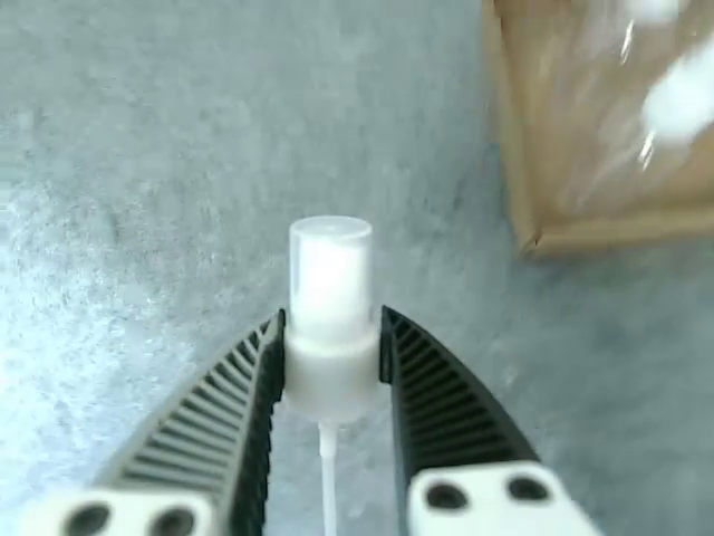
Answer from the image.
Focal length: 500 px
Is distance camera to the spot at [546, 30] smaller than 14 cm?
no

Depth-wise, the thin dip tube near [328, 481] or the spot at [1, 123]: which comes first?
thin dip tube near [328, 481]

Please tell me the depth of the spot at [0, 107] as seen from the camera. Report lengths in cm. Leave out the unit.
40.3

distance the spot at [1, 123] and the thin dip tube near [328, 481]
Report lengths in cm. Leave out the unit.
37.3

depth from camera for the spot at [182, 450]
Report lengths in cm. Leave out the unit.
8.6

